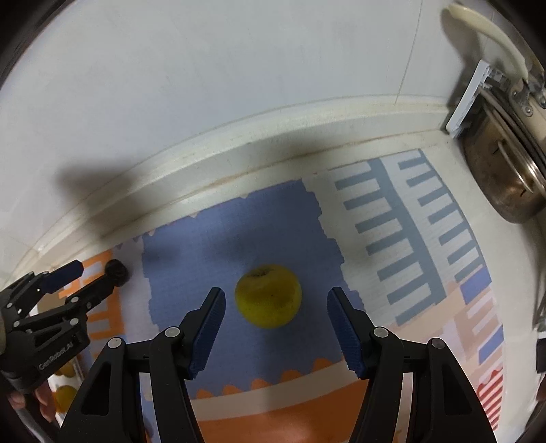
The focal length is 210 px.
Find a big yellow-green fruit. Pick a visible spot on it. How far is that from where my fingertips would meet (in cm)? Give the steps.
Where the fingertips would meet: pixel (277, 292), depth: about 12.9 cm
Big yellow-green fruit: pixel (268, 292), depth: about 13.1 cm
Forward = object depth - fingertip depth = 13.1 - 12.9 = 0.2 cm
Right of the fingertips: about -0.6 cm
Down from the fingertips: about 0.1 cm
Distance = sqrt(forward^2 + right^2 + down^2) = sqrt(0.2^2 + (-0.6)^2 + 0.1^2) = 0.6 cm
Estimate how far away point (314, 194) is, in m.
0.205
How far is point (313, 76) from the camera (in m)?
0.150
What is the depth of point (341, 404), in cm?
13.2
